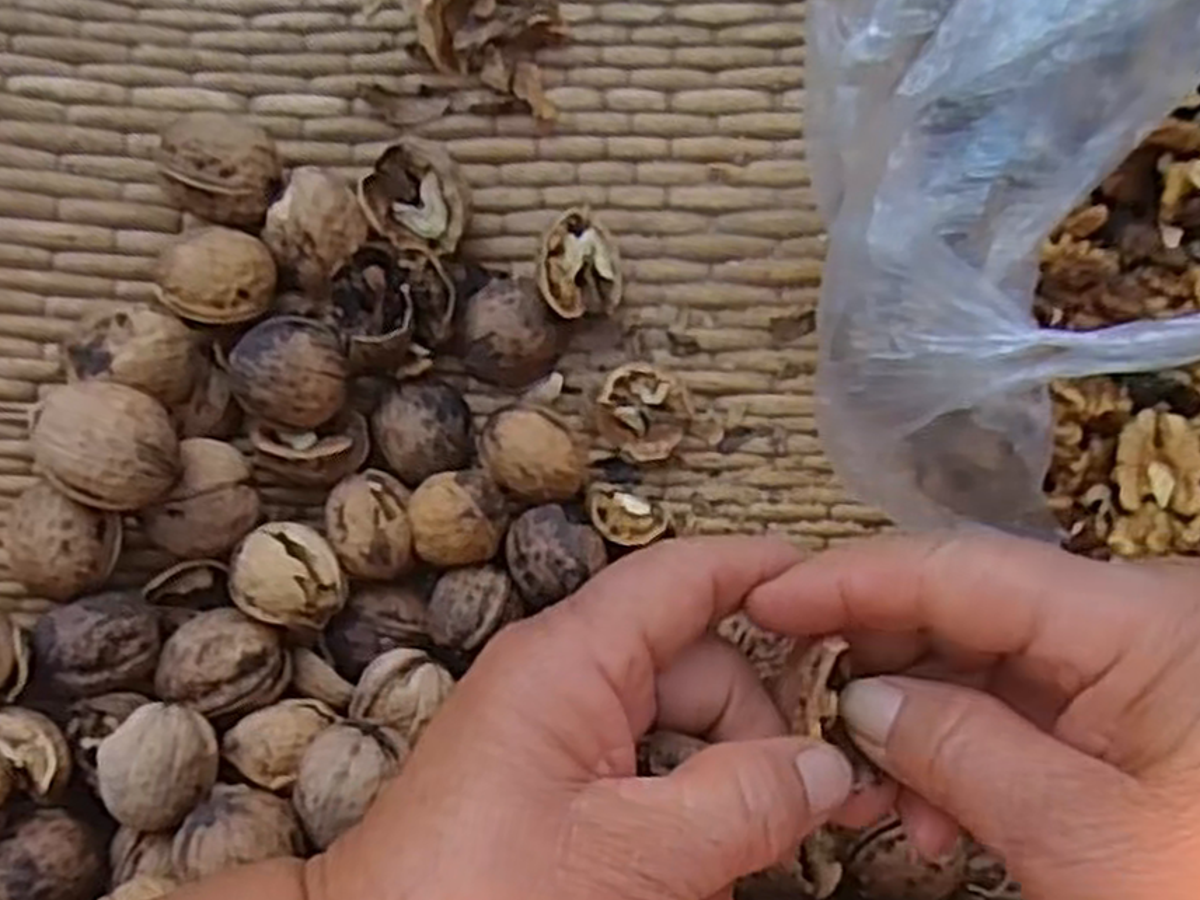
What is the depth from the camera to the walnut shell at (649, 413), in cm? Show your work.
Edges: (643, 362), (643, 464)
True size parallel to the image plane ≈ 3.1 cm
Size in pixels = 464 - 362 = 102 px
Focal length ≈ 1110 px
Distance = focal length · true size / size in pixels = 1110 · 3.1 / 102 = 33.7 cm
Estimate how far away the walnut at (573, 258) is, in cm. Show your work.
Edges: (571, 208), (571, 322)
True size parallel to the image plane ≈ 3.5 cm
Size in pixels = 322 - 208 = 114 px
Distance = focal length · true size / size in pixels = 1110 · 3.5 / 114 = 34.1 cm
